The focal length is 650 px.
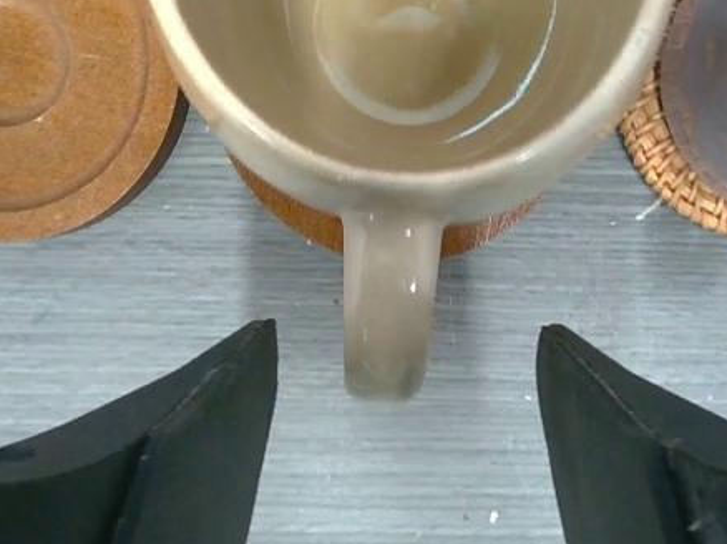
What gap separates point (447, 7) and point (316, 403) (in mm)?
125

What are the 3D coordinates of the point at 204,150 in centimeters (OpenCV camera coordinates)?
(-4.8, -3.7, 20.2)

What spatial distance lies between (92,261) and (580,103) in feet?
0.532

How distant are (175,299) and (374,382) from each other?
0.107 metres

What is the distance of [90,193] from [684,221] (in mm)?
179

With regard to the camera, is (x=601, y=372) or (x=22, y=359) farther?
(x=22, y=359)

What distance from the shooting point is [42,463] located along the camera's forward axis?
74mm

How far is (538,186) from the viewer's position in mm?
110

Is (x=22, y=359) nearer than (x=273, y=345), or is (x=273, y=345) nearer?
(x=273, y=345)

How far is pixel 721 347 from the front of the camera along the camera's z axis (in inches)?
7.82

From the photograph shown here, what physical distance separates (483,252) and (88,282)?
4.87 inches

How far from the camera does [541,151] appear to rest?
10.1 cm

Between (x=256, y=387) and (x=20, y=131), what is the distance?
0.120m

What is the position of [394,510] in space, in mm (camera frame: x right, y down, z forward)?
(10, 78, 213)

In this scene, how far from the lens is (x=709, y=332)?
0.198 meters

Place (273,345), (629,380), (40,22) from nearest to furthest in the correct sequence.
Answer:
1. (629,380)
2. (273,345)
3. (40,22)

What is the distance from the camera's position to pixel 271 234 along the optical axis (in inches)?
8.04

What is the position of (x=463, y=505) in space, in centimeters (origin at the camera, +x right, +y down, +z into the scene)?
(3.3, 7.6, 21.1)

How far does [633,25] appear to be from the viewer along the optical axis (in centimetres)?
10.0

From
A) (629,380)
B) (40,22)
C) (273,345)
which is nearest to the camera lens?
(629,380)

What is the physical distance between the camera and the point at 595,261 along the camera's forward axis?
198 mm

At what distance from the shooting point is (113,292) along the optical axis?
0.210m

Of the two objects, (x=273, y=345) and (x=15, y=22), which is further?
(x=15, y=22)
